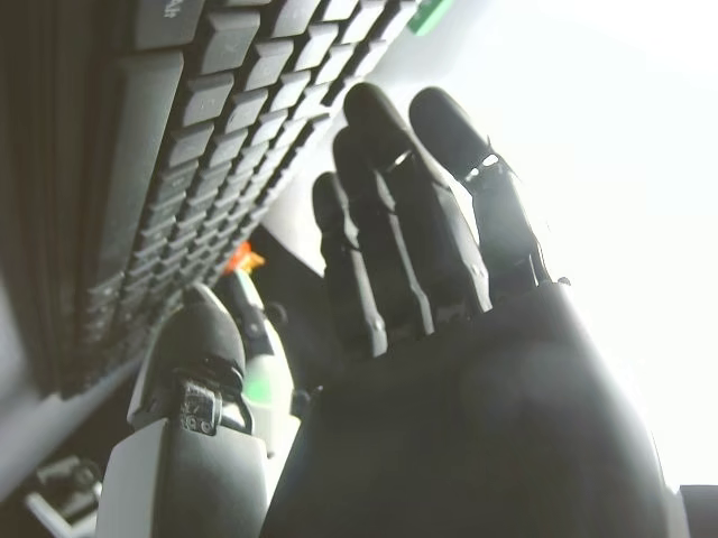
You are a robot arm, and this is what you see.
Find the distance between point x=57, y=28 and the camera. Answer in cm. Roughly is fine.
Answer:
7 cm.
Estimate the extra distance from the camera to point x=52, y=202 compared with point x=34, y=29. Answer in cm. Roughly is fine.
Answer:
4 cm.
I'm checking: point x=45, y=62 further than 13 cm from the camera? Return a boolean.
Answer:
False
